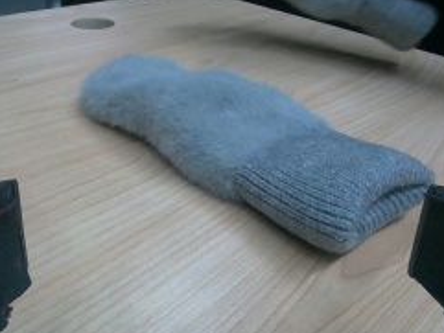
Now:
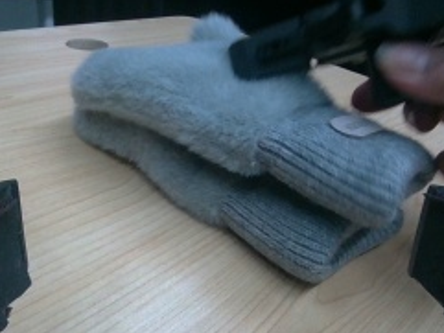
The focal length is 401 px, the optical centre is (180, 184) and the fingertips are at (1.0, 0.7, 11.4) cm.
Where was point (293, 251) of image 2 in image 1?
[315, 218]
